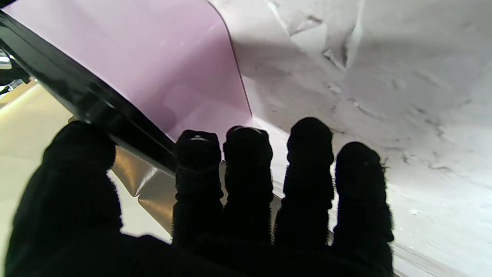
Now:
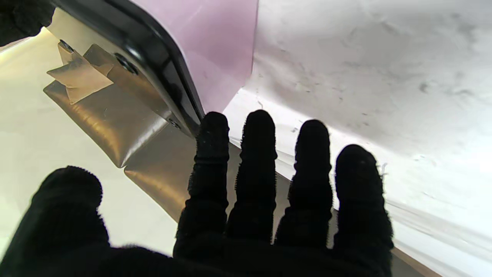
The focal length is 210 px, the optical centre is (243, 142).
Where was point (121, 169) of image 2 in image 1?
[135, 198]
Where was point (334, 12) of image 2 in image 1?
[315, 95]
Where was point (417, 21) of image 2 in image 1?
[388, 113]
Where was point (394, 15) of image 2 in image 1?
[367, 106]
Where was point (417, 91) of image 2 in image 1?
[401, 163]
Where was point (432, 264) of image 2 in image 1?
out of view
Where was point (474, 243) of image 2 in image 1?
out of view
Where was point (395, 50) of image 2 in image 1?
[373, 130]
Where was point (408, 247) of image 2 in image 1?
out of view
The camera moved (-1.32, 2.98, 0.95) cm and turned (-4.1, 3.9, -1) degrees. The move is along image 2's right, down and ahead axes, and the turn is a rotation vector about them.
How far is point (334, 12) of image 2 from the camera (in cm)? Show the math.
Same point in image 1: (315, 95)
Lens distortion: small
Without the rotation = (315, 95) rotated by (4.1, -3.9, 1) degrees = (301, 81)
Shift in y = 81 − 12 = 69 px
Pixels from centre = 81 − 142 = -61 px
Depth = (focal length × move down − pixels from centre × move ahead) ÷ shift = (210 × 2.98 − (-61) × 0.95) ÷ 69 = (625.8 − (-57.95)) ÷ 69 = 683.75 ÷ 69 = 9.9 cm
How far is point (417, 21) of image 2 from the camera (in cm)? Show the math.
Same point in image 1: (388, 113)
Lens distortion: small
Without the rotation = (388, 113) rotated by (4.1, -3.9, 1) degrees = (370, 101)
Shift in y = 101 − 21 = 80 px
Pixels from centre = 101 − 142 = -41 px
Depth = (focal length × move down − pixels from centre × move ahead) ÷ shift = (210 × 2.98 − (-41) × 0.95) ÷ 80 = (625.8 − (-38.95)) ÷ 80 = 664.75 ÷ 80 = 8.3 cm
